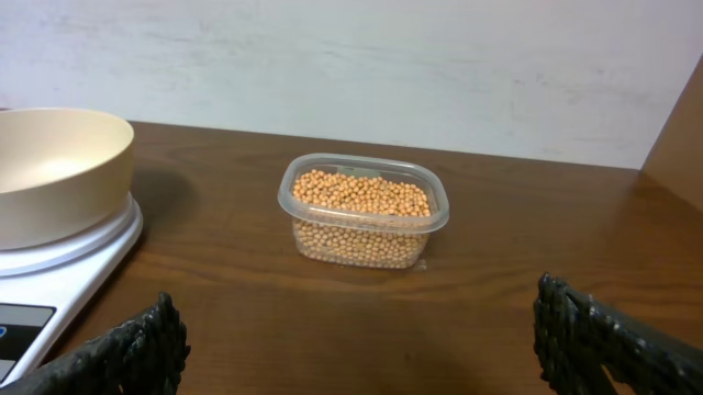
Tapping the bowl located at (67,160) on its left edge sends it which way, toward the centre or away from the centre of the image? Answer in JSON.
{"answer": "toward the centre"}
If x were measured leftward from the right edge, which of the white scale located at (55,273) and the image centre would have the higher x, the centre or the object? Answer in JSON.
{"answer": "the object"}
